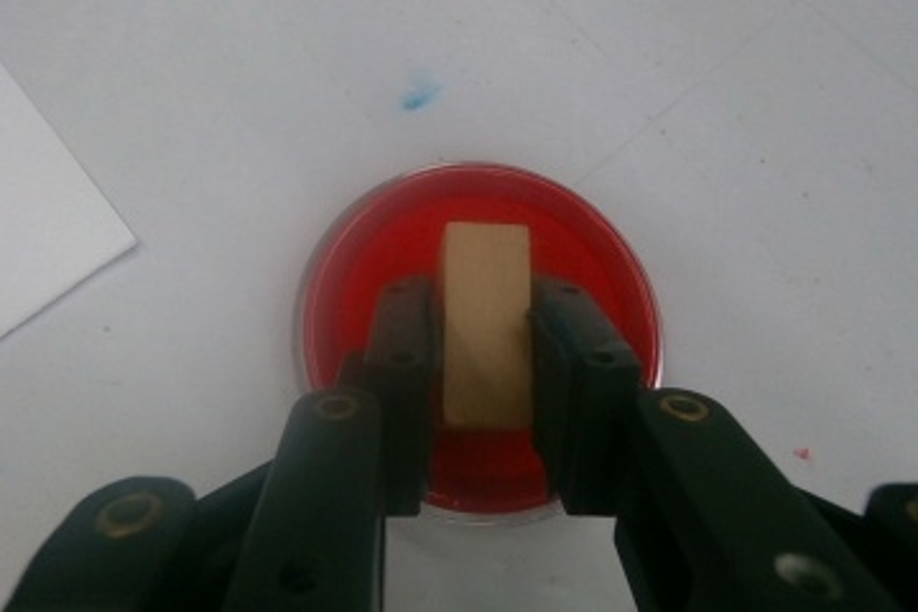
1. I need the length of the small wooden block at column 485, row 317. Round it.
0.03m
